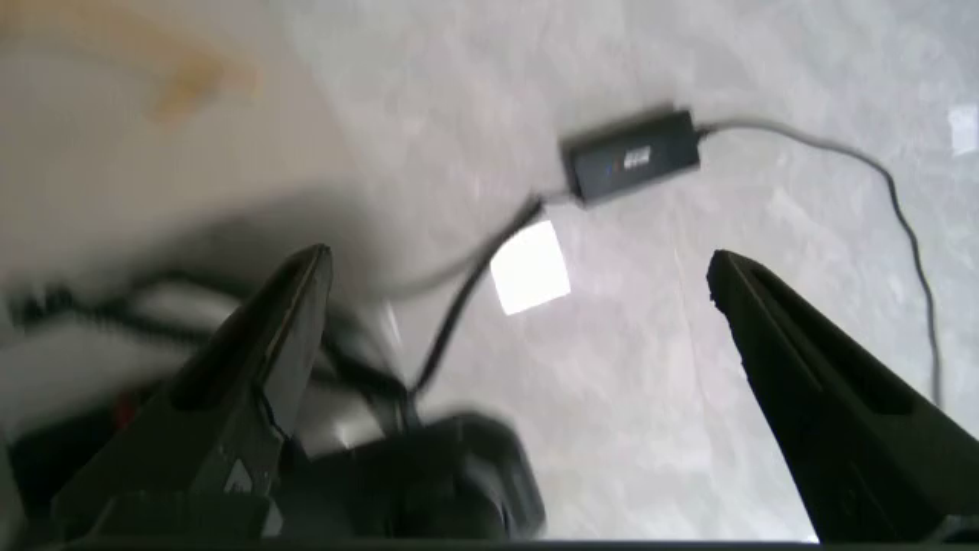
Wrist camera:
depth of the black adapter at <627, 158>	0.76 m
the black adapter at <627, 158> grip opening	0.10 m
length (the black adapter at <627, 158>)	0.21 m
